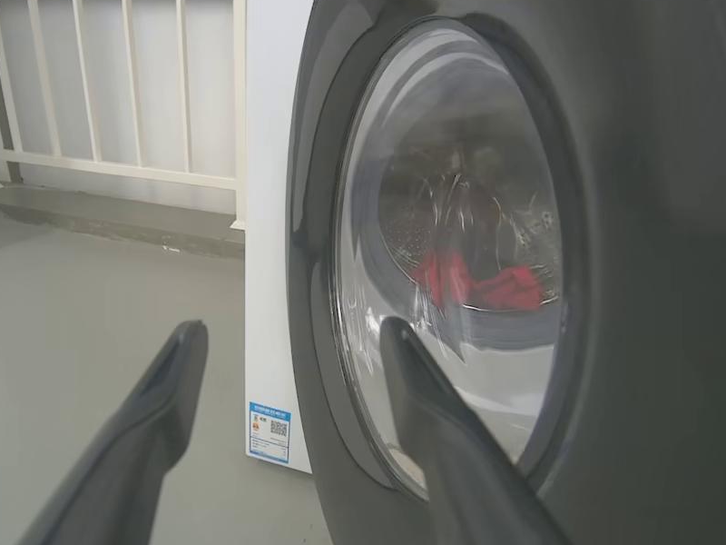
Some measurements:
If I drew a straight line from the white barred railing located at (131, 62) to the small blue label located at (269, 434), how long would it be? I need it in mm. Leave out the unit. 1277
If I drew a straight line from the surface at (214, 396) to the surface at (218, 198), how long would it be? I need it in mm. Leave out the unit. 904
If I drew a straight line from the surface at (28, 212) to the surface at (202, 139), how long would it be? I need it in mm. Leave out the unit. 782
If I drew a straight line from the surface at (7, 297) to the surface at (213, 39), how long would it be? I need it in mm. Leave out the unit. 946
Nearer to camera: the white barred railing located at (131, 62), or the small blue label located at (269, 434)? small blue label
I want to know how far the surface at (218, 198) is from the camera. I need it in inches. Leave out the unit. 60.6
